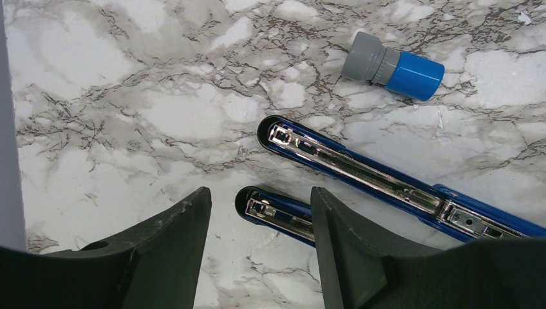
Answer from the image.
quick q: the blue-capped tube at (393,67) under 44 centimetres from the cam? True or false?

True.

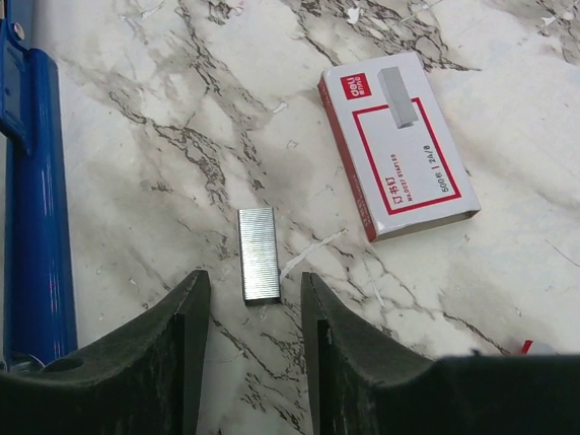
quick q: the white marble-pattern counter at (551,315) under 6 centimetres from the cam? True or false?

False.

